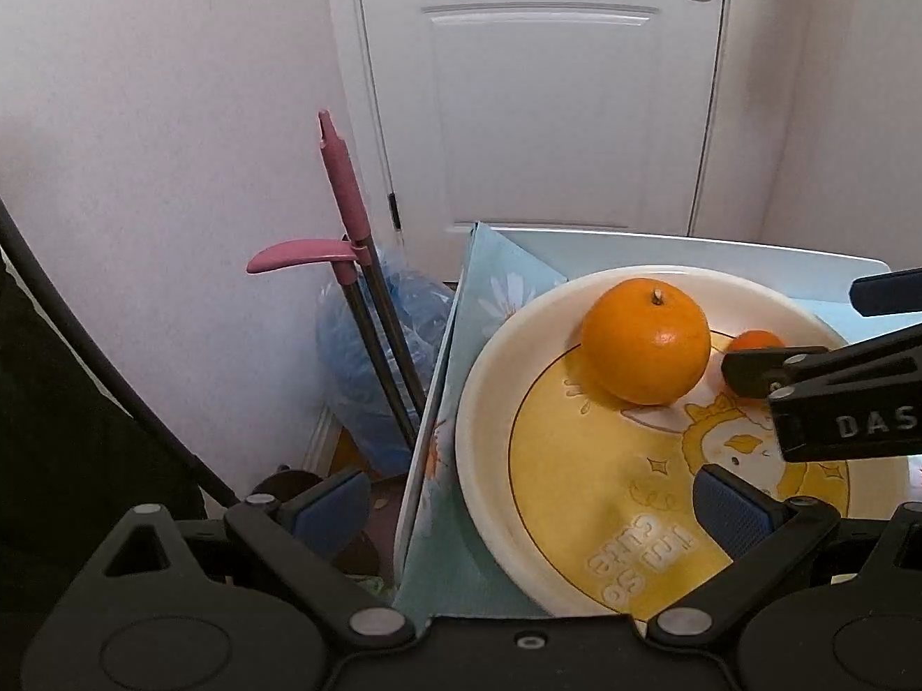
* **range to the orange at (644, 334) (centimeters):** 21.9
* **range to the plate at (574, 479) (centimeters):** 22.1
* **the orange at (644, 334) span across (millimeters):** 58
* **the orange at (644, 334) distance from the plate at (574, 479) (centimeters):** 6.9
